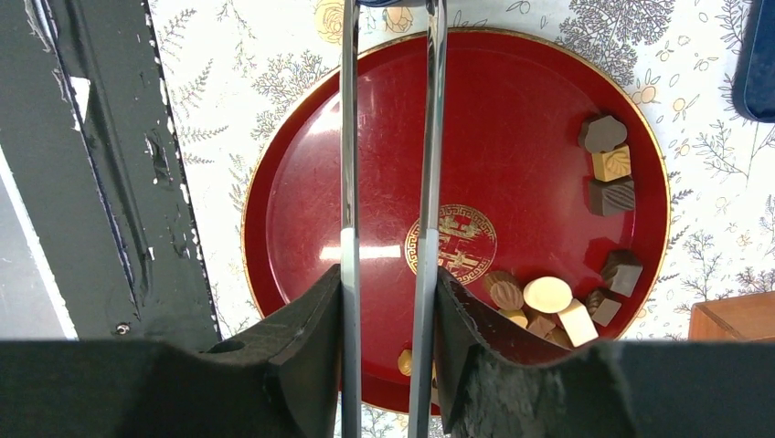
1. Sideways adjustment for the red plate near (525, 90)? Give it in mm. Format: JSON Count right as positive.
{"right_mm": 90}
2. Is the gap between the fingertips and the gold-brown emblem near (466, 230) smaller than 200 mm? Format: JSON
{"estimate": true}
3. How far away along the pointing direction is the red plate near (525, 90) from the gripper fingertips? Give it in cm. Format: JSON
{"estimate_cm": 15.4}
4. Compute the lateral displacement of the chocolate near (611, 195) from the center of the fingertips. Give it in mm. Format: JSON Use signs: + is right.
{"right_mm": 155}
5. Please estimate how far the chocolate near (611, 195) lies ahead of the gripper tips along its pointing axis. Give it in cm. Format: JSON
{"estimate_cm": 10.9}
